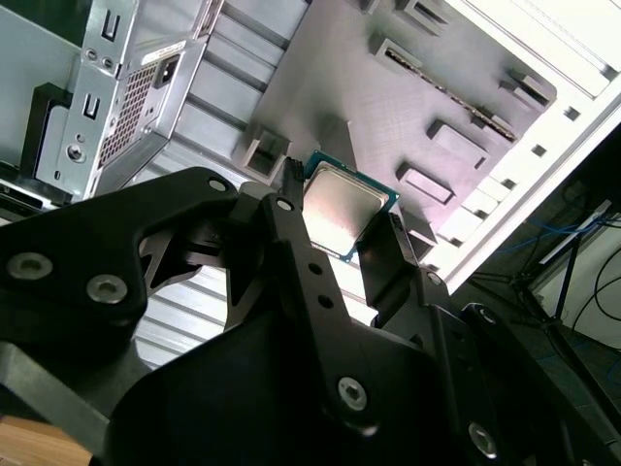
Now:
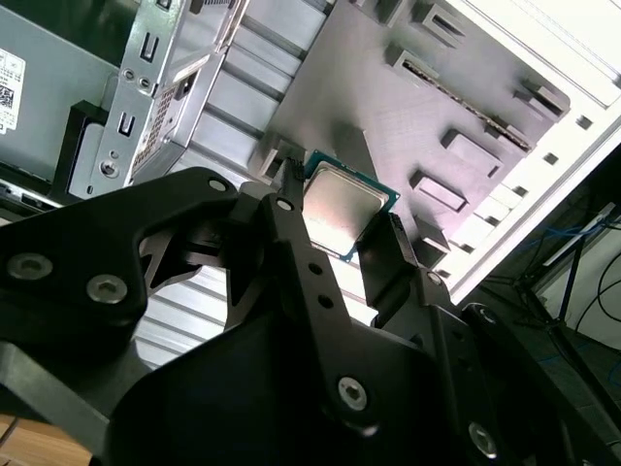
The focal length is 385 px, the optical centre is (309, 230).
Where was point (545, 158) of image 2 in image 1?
[533, 150]
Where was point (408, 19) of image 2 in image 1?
[392, 7]
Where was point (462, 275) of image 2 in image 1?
[451, 269]
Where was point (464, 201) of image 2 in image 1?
[451, 193]
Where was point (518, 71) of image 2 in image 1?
[503, 60]
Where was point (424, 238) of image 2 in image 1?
[410, 230]
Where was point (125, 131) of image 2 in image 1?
[90, 114]
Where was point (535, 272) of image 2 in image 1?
[531, 270]
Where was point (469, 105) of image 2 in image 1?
[453, 95]
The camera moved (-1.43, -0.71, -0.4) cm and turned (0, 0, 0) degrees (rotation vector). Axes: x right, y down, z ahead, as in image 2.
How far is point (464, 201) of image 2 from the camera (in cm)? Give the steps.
Same point in image 1: (451, 193)
Lens distortion: small
Corrected for the turn = (451, 193) rotated by (0, 0, 0) degrees = (451, 193)
Shift in x = 451 - 464 = -13 px
Pixels from centre = 451 - 309 = 142 px
Depth = (focal length · move right - pixels from centre · move ahead) / shift = (385 · (-1.43) - 142 · (-0.4)) / (-13) = (-550.55 - (-56.8)) / (-13) = -493.75 / (-13) = 38.0 cm
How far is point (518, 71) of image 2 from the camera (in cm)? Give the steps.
Same point in image 1: (503, 60)
Lens distortion: small
Corrected for the turn = (503, 60) rotated by (0, 0, 0) degrees = (503, 60)
Shift in x = 503 - 518 = -15 px
Pixels from centre = 503 - 309 = 194 px
Depth = (focal length · move right - pixels from centre · move ahead) / shift = (385 · (-1.43) - 194 · (-0.4)) / (-15) = (-550.55 - (-77.6)) / (-15) = -472.95 / (-15) = 31.5 cm
